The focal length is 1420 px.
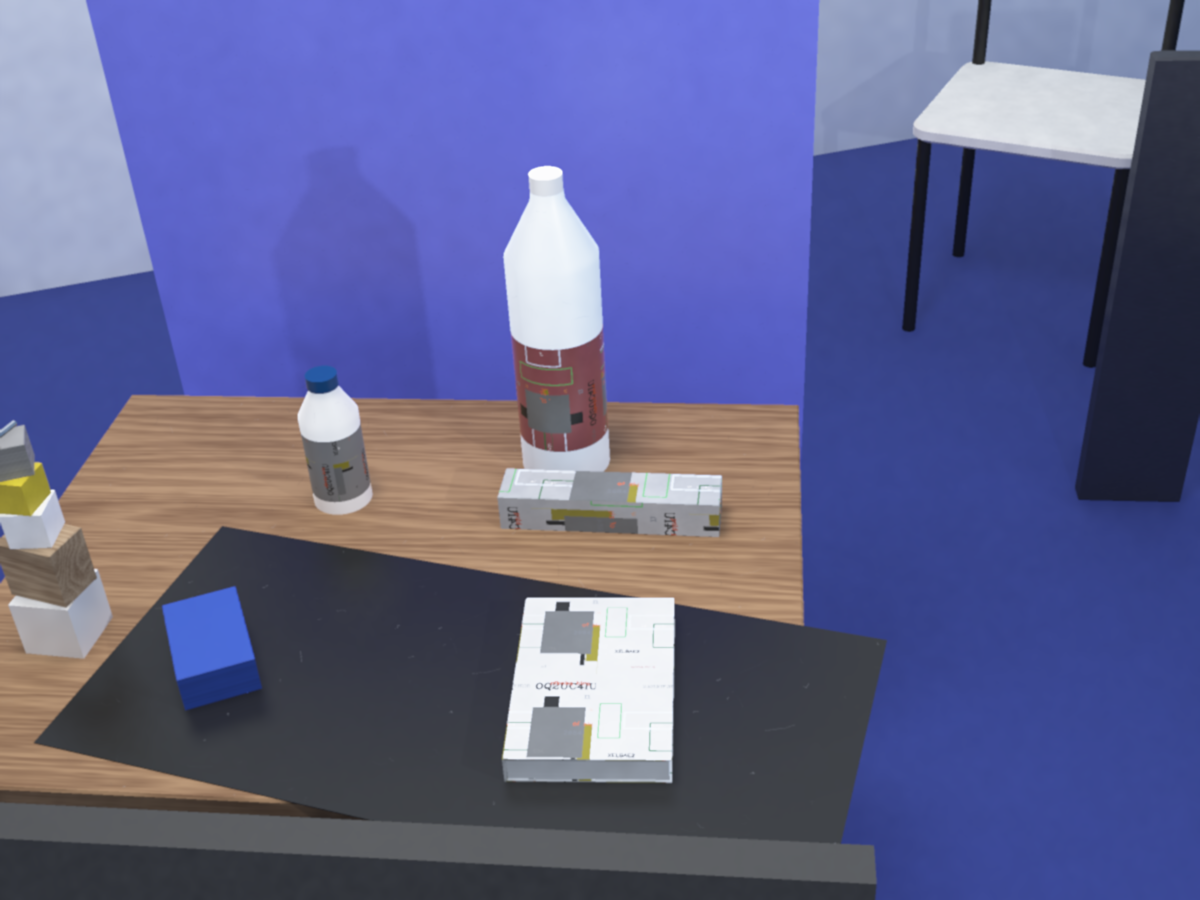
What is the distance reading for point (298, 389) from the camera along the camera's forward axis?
173.7 centimetres

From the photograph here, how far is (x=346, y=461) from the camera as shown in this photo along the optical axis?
4.431 ft

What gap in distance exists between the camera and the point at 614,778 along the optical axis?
107.9 cm

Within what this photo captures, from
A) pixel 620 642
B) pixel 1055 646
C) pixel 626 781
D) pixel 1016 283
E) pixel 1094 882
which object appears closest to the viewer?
pixel 626 781

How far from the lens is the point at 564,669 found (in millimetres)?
1148

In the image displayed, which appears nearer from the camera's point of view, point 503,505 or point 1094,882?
point 503,505

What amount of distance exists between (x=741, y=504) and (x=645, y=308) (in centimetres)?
34.8

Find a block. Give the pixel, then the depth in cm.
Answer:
(49, 568), 117.3 cm

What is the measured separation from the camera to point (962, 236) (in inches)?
129.36

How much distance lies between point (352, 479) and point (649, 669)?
1.263 feet

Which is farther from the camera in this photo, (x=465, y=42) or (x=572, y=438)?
(x=465, y=42)

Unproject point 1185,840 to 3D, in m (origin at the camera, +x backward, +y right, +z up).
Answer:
(-1.897, 0.783, -0.522)

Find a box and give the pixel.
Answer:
(210, 648)

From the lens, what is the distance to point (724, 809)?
105.1cm

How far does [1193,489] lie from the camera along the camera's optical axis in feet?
8.32

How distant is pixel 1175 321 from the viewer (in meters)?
2.31

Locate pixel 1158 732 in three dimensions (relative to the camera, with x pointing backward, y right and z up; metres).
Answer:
(-2.058, 0.810, -0.410)

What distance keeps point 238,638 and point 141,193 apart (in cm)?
65.3

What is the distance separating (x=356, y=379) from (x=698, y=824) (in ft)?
2.79
